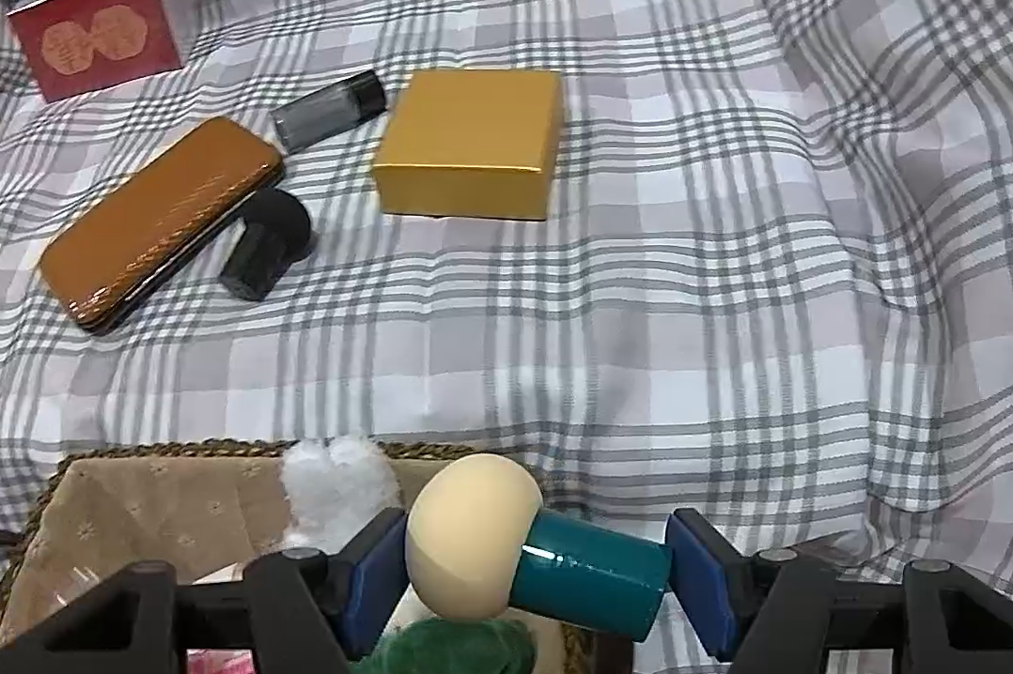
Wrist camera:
A list sorted from nearest to farthest from the camera puts the cream cap @ (466, 535) before the small dark bottle @ (331, 108). Is that order correct or wrong? correct
Trimming one side off the image so that the part of the brown case @ (161, 222) is cut out, which side goes, the left or right? left
